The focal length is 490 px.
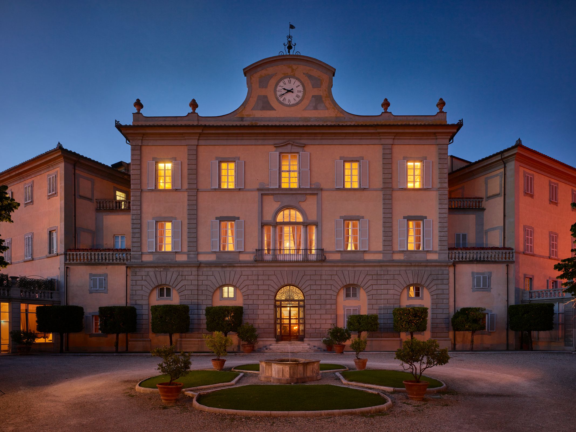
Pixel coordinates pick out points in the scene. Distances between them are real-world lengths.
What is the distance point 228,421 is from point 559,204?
31856mm

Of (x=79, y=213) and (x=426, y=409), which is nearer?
(x=426, y=409)

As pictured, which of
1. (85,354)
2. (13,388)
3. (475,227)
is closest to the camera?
(13,388)

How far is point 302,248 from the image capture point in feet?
100

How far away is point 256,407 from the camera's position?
42.6 feet

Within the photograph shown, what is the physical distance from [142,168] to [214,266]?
25.8 ft

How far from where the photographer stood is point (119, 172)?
36.2m

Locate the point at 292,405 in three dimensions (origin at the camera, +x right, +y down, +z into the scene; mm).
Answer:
(131, 5111, 13141)

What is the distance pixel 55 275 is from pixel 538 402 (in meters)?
28.2

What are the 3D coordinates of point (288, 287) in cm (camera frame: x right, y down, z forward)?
(0, 448, 3066)

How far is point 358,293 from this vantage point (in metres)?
30.5

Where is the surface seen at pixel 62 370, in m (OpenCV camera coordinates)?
(-9.54, 6.54, 20.59)

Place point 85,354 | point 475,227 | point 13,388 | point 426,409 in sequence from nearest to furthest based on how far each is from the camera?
point 426,409 < point 13,388 < point 85,354 < point 475,227

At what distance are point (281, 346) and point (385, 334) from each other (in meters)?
6.36

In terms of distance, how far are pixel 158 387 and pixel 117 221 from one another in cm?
2205

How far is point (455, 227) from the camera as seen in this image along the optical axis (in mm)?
33500

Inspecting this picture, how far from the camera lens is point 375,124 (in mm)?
30703

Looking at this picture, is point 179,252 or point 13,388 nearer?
point 13,388

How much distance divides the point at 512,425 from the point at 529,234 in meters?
23.4

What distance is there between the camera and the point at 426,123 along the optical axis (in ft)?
102

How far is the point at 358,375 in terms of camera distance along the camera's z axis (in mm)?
17797

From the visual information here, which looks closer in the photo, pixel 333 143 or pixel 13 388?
pixel 13 388

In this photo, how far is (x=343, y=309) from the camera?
3028 cm
